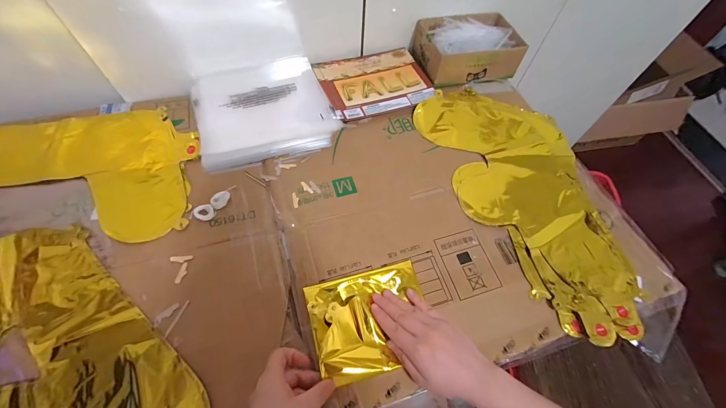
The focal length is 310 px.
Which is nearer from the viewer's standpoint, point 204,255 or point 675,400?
point 204,255

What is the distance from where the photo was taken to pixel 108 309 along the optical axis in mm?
381

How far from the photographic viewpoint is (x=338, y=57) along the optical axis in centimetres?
65.2

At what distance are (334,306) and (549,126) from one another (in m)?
0.52

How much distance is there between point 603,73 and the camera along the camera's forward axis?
1.12 metres

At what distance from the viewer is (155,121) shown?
21.50 inches

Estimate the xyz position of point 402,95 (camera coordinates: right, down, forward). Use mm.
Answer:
(75, -209, 599)

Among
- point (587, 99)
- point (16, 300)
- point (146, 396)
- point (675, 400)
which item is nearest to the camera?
point (146, 396)

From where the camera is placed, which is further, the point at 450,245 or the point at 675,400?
the point at 675,400

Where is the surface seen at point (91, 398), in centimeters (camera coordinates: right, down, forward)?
(-29.1, 20.9, 33.4)

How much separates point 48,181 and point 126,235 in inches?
6.78

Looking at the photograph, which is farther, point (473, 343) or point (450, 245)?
point (450, 245)

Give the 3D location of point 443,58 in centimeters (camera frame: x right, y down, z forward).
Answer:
(14.8, -27.0, 57.6)

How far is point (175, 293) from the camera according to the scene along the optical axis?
39.5 centimetres

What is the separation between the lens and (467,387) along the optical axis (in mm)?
333

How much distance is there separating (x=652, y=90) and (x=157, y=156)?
5.878 feet

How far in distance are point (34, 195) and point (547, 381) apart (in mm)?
904

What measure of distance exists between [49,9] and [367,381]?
0.68 metres

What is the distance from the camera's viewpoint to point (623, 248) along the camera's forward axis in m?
0.47

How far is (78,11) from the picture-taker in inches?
17.90

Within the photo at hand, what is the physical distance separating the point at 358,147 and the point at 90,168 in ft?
1.37

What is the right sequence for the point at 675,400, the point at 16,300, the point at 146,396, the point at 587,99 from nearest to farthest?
the point at 146,396 → the point at 16,300 → the point at 675,400 → the point at 587,99

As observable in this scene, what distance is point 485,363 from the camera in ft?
1.16
